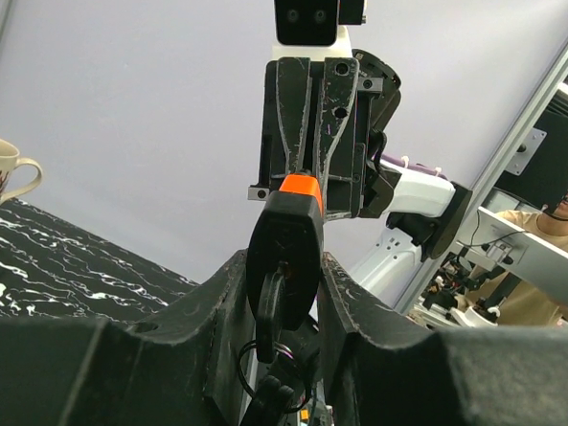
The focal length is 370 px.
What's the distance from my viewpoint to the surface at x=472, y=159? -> 79.3 cm
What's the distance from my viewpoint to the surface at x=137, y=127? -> 78.2 cm
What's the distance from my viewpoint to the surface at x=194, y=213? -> 82.3 cm
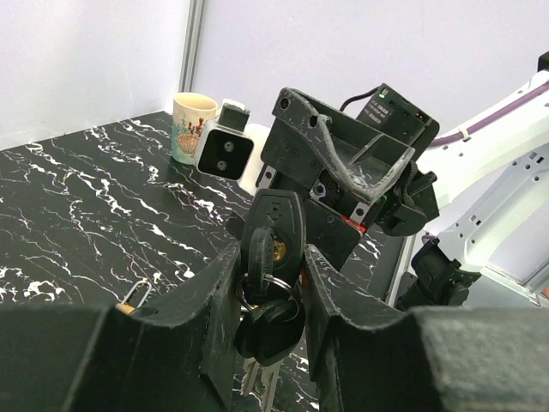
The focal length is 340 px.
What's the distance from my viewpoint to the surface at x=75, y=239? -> 50.5 cm
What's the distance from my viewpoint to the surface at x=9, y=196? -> 53.4 cm
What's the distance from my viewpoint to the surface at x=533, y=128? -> 34.1 cm
